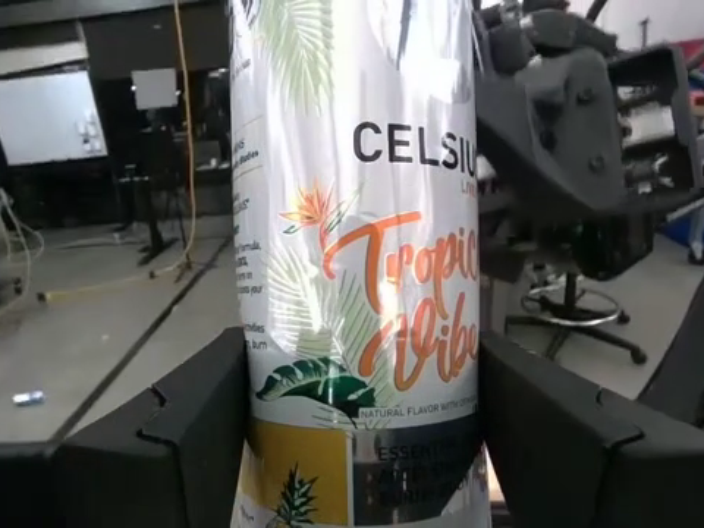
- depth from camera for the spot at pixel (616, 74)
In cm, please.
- 18.8 cm
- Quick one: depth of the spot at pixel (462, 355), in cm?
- 8.9 cm
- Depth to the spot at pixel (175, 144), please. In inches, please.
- 146.8 in
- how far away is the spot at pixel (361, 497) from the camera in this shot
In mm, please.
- 80 mm
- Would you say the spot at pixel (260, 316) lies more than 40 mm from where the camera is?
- yes
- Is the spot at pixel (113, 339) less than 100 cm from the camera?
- no
